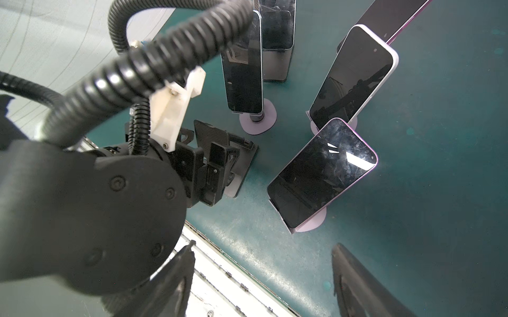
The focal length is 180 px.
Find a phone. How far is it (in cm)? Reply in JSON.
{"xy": [336, 159], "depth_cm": 21.3}
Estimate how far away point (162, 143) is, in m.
0.162
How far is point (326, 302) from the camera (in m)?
0.266
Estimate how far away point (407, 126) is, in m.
0.318
